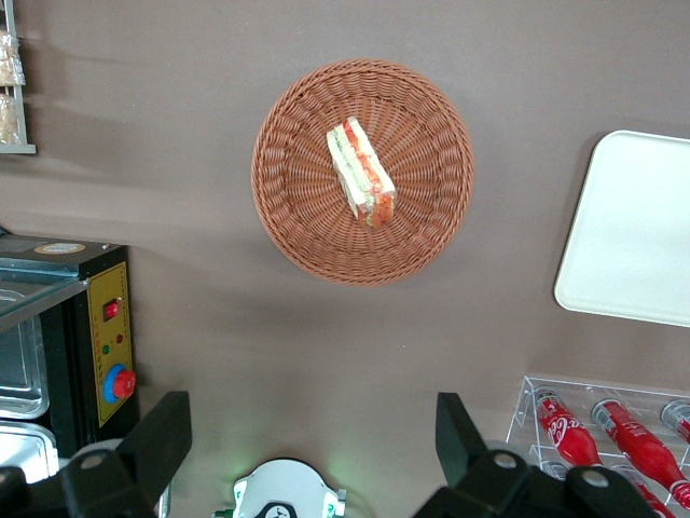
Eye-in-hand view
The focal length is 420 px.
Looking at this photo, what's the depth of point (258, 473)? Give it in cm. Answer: Somewhere near 71.6 centimetres.
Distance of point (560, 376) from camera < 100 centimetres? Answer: yes
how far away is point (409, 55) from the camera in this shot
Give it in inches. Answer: About 22.1 inches.
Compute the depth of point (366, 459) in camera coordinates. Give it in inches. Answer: I'd say 29.0 inches.
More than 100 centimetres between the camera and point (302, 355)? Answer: no
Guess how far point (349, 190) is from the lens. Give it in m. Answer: I'd say 0.502 metres.
